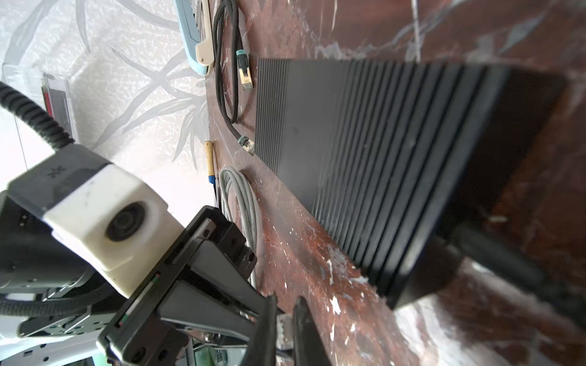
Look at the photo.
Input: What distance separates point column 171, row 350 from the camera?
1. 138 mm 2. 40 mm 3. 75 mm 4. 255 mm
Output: 1. 138 mm
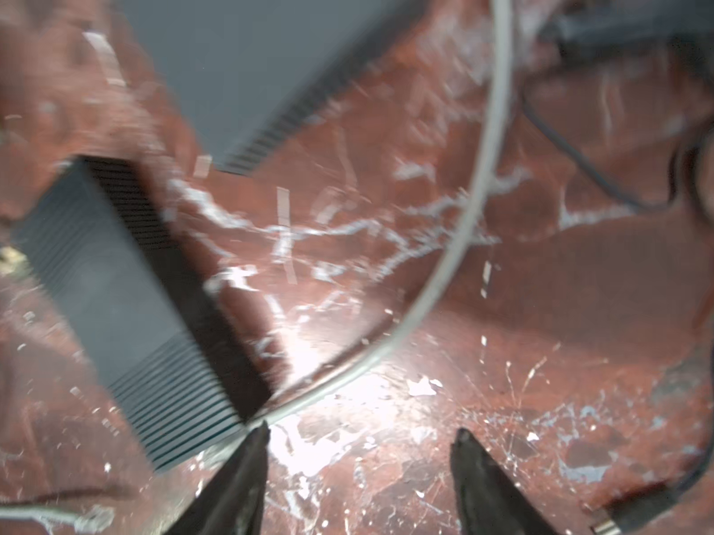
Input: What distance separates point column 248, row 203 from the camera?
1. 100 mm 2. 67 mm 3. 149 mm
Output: 3. 149 mm
